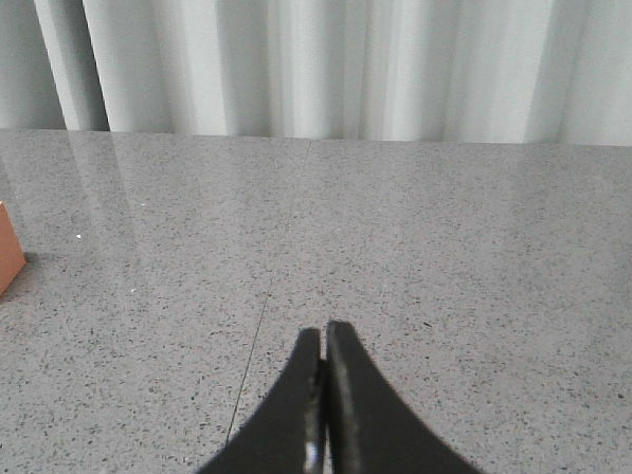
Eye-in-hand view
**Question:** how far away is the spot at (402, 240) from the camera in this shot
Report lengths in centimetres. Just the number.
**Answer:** 48.3

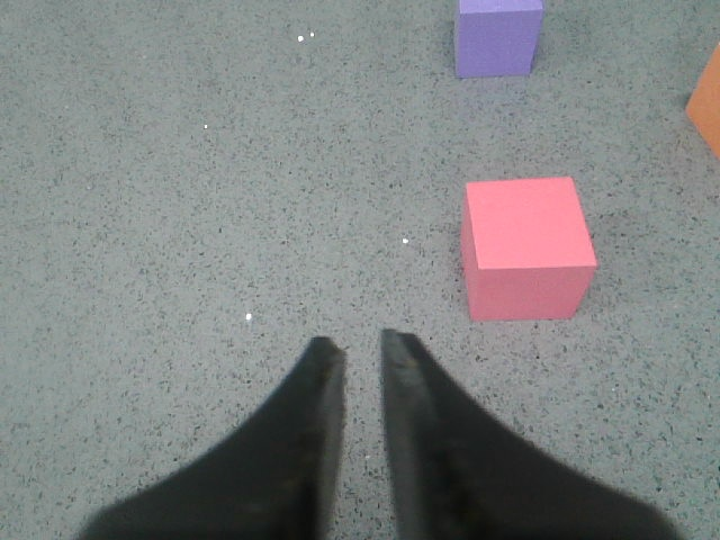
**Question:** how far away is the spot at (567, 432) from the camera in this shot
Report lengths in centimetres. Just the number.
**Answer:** 29.3

